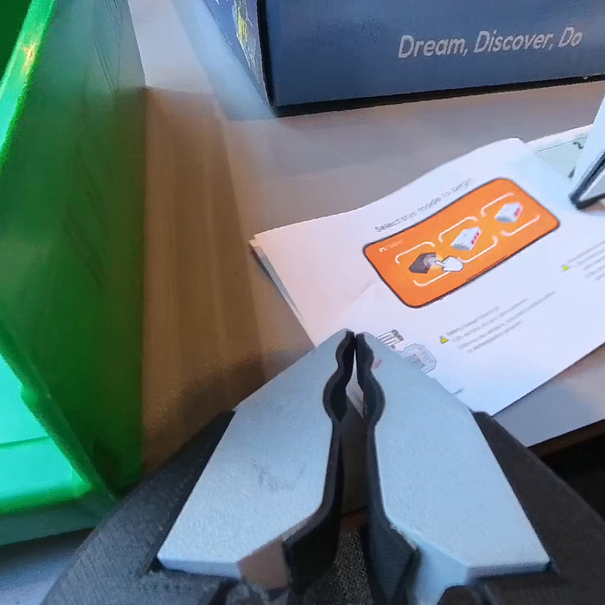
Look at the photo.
Tell me how far into the scene the surface at x=82, y=263 sits, measured from the camera. A rough figure will do.
The surface at x=82, y=263 sits about 4 inches away.
How much is the distance from the grey table at pixel x=343, y=139 to the surface at x=82, y=263? A rough figure will do.
Around 8 inches, point to point.
What's the range from the camera to the surface at x=23, y=91? A rough figure will do.
About 3 inches.
Of the surface at x=99, y=20 and the grey table at pixel x=343, y=139, which lies nearer to the camera?
That's the surface at x=99, y=20.
how far is the surface at x=20, y=80 from the surface at x=334, y=96 in real life
A rough figure will do.
That's roughly 9 inches.
At what distance from the camera does the surface at x=163, y=468 appear? A rough figure will do.
It's 3 inches away.
Find the distance between the surface at x=20, y=80 and the camera. A rough figure will do.
Depth: 3 inches.
What depth does the camera see the surface at x=101, y=413 at? A rough figure will do.
4 inches or so.
